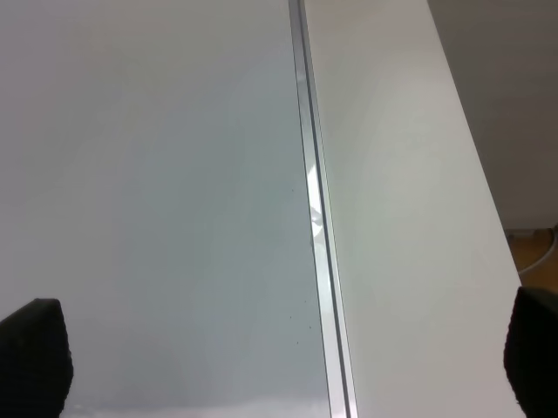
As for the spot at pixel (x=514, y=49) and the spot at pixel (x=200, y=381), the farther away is the spot at pixel (x=514, y=49).
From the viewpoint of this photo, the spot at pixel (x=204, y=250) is 41.5 cm away.
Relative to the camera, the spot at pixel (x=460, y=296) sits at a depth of 40.5 cm.
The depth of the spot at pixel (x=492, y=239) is 43.8 cm.
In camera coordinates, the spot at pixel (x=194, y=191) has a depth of 44.8 cm.
